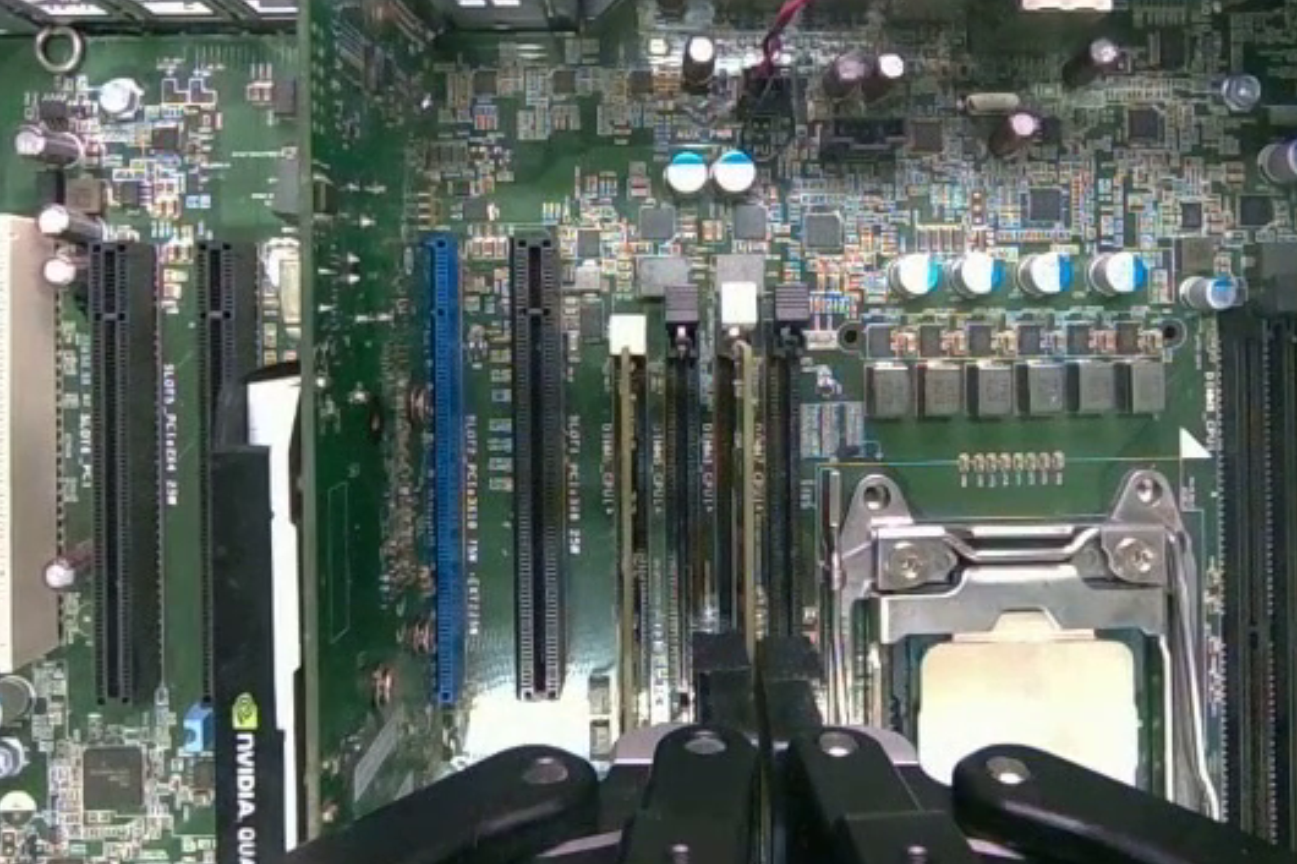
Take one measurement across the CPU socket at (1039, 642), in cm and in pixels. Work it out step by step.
Actual span ~ 7.8 cm
Opposite edges: (828, 644), (1202, 641)
Span in pixels = sqrt((1202 - 828)**2 + (644 - 641)**2) = 374 px
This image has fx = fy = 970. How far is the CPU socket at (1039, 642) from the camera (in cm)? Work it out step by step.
Distance = focal length * actual span / span in pixels = 970 * 7.8 / 374 = 20.2 cm
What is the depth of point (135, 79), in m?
0.195
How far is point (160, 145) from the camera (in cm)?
19.4
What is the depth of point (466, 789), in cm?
9.2
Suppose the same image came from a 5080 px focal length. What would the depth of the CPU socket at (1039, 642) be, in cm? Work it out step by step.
Distance = focal length * actual span / span in pixels = 5080 * 7.8 / 374 = 105.9 cm
